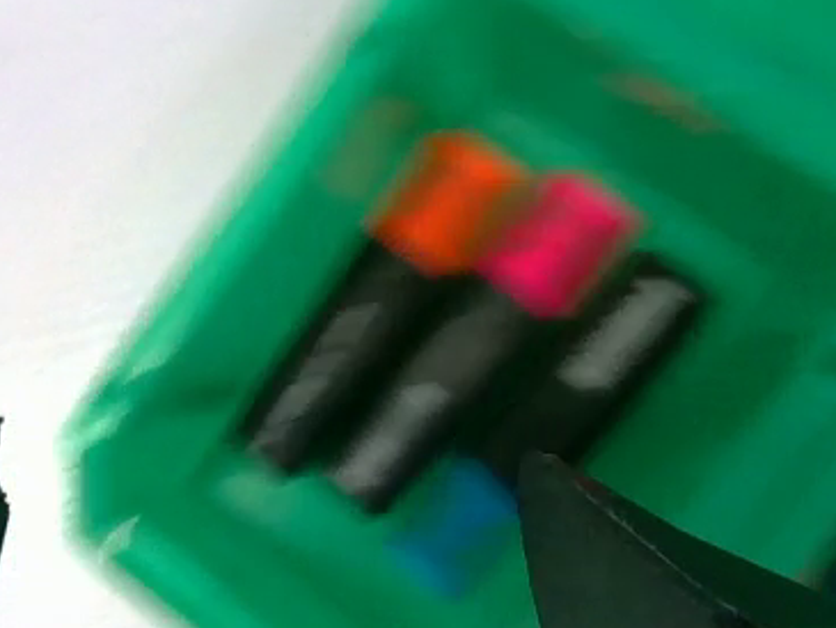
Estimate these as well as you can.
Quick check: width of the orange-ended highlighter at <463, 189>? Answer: about 0.026 m
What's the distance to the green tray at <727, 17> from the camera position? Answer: about 0.244 m
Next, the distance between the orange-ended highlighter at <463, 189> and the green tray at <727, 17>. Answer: about 0.090 m
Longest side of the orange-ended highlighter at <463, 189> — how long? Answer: about 0.103 m
